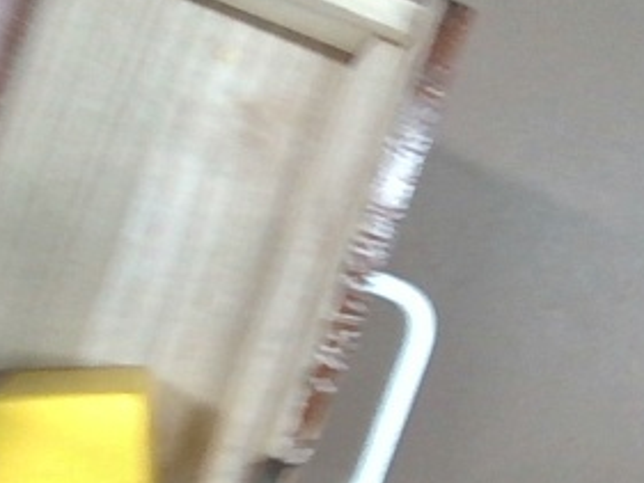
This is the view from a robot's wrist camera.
Prompt: Which is the more faraway one, the point at <328, 477> or the point at <333, 195>? Answer in a sentence.
Response: It's the point at <328, 477>.

Prompt: Length of the straight line joining the point at <3, 310> and the point at <333, 195>? Answer in a sentence.
Response: It's about 11.6 centimetres.

Prompt: Say the depth of the point at <3, 310>. Tell me briefly.
Response: Maybe 29.0 centimetres.

Prompt: I want to know how far the point at <104, 454> is from the camera. Tell me briefly.
Response: Around 26.4 centimetres.

Prompt: Camera-to-point at <150, 399> range? Tell me briefly.
Response: Somewhere near 28.8 centimetres.

Prompt: Are the camera and the point at <175, 193> separated by more than 10 centimetres? Answer yes or no.
Response: yes

Prompt: From the camera, how far is the point at <118, 246>? Answer in a sentence.
Response: It's 29.4 centimetres away.

Prompt: Roughly how far is the point at <118, 246> from the point at <150, 399> in the actual scene? Tell me briefly.
Response: 5.2 centimetres

